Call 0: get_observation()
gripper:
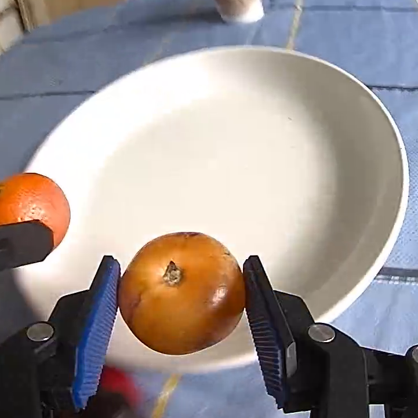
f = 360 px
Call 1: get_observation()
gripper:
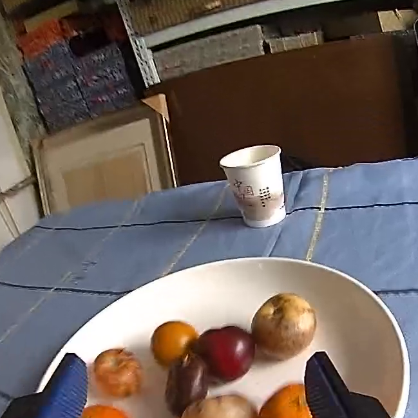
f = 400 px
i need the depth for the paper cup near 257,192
44.6 centimeters
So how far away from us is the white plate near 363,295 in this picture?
26.5 centimeters
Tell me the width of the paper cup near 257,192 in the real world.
6.2 centimeters
